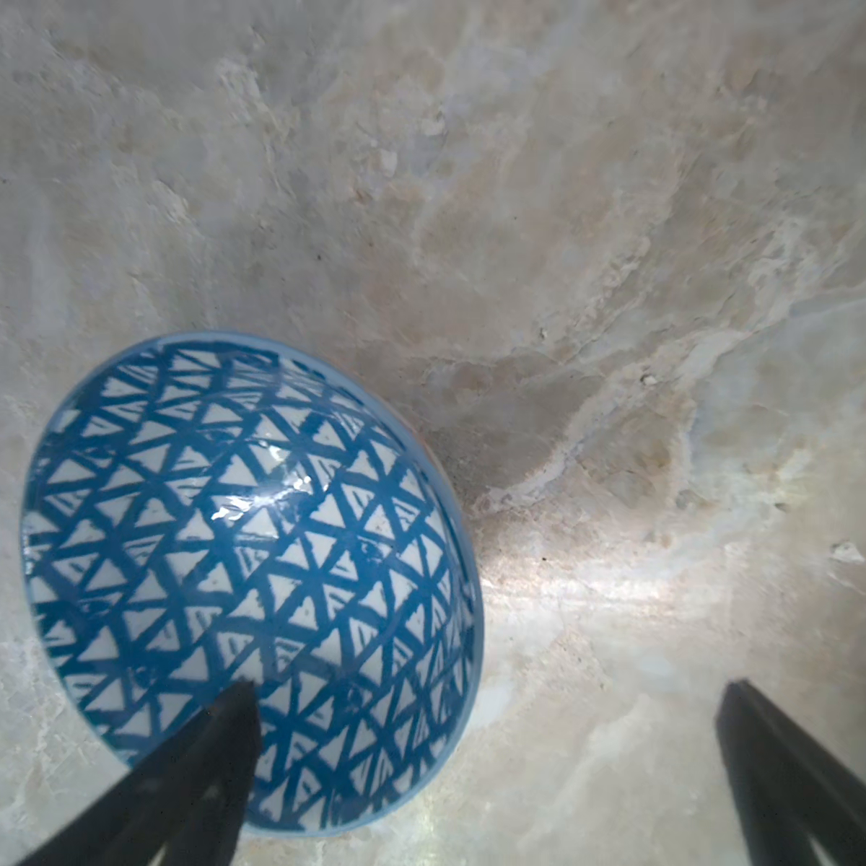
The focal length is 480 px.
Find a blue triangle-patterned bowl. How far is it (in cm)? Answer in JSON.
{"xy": [238, 571], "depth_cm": 15.8}
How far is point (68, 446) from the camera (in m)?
0.117
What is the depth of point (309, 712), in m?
0.146
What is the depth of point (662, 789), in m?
0.166
